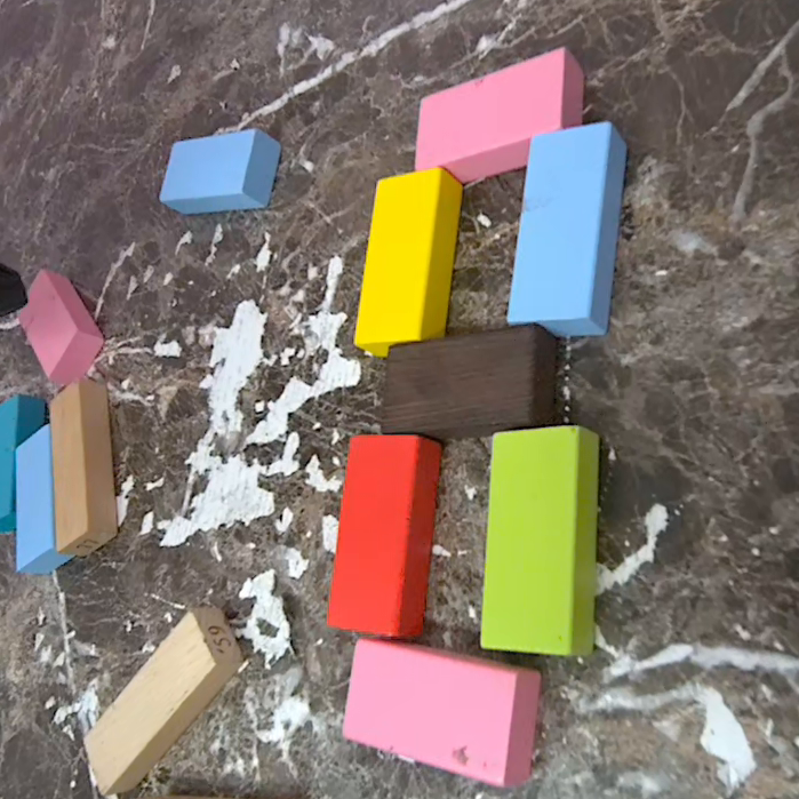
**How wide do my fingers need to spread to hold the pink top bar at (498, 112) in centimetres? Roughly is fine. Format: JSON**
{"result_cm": 3}

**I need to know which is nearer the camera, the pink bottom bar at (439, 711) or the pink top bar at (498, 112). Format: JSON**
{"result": "pink bottom bar"}

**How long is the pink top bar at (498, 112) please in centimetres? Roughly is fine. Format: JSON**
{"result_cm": 6}

